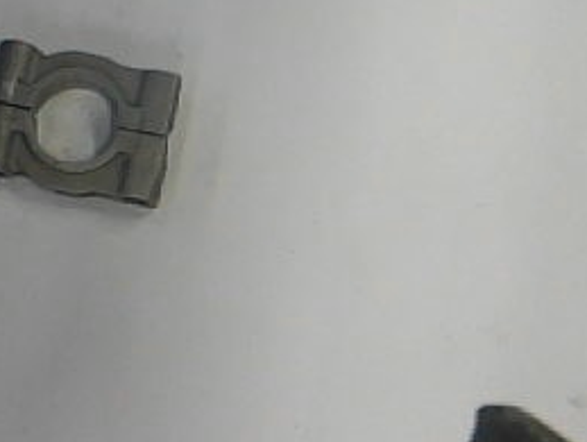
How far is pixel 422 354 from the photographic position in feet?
1.025

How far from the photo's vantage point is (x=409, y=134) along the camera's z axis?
1.068ft

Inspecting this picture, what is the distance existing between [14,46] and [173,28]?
4.7 centimetres

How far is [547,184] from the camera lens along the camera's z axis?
0.327 m

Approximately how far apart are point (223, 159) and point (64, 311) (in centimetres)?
6.3

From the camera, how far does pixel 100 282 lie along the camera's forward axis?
1.007ft

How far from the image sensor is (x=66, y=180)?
303 millimetres

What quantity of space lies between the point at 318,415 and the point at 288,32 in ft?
0.365

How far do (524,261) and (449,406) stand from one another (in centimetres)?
4.6

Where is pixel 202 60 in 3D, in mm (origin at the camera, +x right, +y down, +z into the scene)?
(-26, -47, 324)

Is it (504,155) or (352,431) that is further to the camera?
(504,155)

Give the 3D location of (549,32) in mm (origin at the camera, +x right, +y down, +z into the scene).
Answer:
(74, -55, 337)

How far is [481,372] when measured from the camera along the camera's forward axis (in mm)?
313

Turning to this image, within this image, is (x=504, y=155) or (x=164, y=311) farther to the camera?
(x=504, y=155)

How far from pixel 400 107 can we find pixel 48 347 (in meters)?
0.122

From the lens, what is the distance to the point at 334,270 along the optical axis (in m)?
0.315

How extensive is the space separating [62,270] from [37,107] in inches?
1.85

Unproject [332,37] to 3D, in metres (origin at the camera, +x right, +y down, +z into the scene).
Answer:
(0.011, -0.054, 0.330)

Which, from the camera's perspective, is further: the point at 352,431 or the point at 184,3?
the point at 184,3

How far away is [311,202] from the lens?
1.044 ft

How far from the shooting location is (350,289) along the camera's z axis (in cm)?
31.4
